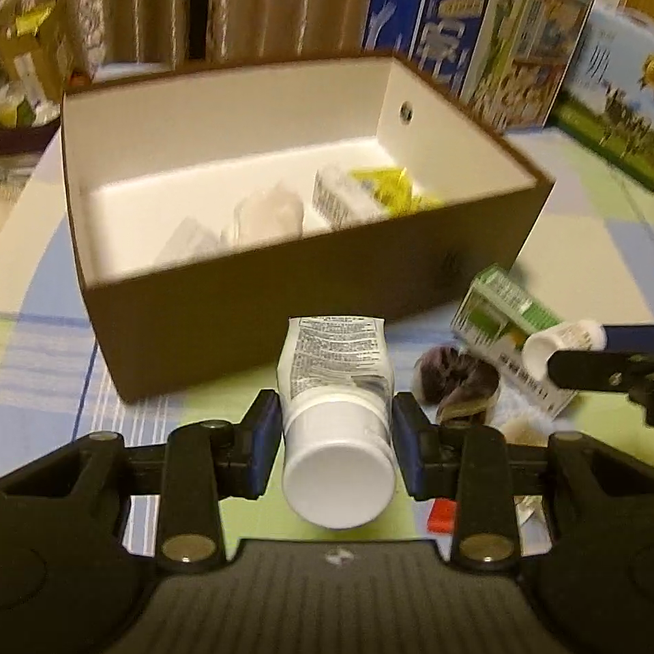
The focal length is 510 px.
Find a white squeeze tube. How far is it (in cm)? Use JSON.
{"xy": [334, 361], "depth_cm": 15.5}
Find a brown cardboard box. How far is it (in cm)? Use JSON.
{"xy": [38, 59], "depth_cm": 86.8}
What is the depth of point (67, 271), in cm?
38.7
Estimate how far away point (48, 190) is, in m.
0.447
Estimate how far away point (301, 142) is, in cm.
54.1
